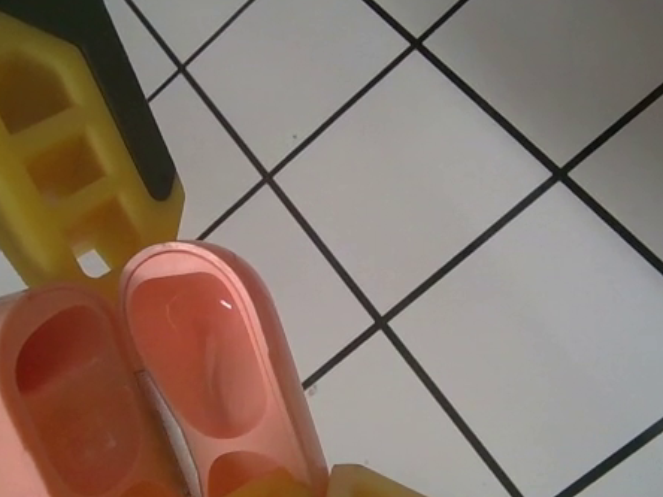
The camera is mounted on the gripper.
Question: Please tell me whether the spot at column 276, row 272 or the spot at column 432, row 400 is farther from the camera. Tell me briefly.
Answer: That would be the spot at column 276, row 272.

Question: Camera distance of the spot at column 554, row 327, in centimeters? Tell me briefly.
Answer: 24.1 centimeters.

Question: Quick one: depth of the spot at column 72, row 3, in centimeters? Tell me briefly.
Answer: That's 9.2 centimeters.

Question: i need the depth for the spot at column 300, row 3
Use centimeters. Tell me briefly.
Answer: I'd say 33.6 centimeters.

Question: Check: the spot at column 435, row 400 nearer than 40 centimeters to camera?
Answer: yes

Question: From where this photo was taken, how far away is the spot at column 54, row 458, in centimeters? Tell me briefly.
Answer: Maybe 7.7 centimeters.

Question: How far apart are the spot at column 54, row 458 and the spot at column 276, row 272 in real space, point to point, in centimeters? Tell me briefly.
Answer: Close to 21.6 centimeters.

